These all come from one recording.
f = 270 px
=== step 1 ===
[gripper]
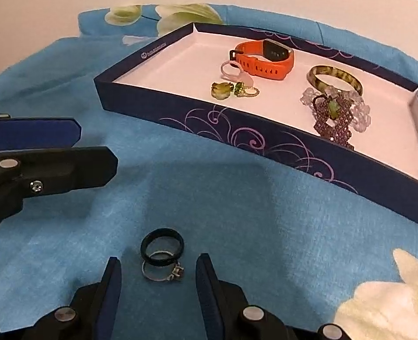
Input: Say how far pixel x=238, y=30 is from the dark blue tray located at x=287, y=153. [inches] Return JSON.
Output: {"estimate_in": 8.4}
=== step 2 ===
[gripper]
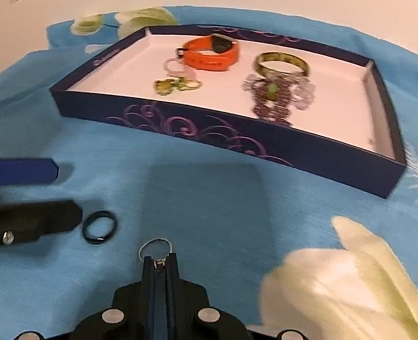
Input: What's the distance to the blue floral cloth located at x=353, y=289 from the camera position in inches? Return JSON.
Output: {"estimate_in": 4.5}
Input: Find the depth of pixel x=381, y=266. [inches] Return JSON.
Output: {"estimate_in": 4.8}
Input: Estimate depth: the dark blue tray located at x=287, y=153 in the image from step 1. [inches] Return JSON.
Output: {"estimate_in": 6.7}
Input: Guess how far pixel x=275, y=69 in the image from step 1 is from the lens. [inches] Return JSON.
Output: {"estimate_in": 9.8}
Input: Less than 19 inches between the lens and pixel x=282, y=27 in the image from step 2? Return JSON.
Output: {"estimate": true}
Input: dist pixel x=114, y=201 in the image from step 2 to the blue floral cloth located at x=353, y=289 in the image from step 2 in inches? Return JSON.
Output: {"estimate_in": 5.8}
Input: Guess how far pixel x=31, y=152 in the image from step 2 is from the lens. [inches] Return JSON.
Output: {"estimate_in": 7.8}
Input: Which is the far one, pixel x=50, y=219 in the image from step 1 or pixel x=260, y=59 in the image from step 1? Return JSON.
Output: {"estimate": "pixel x=260, y=59 in the image from step 1"}
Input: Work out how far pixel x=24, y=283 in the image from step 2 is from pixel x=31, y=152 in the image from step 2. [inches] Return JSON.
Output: {"estimate_in": 5.1}
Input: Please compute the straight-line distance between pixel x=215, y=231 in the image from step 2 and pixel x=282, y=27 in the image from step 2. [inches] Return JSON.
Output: {"estimate_in": 12.3}
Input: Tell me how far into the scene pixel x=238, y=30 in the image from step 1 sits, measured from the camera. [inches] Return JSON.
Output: {"estimate_in": 12.0}
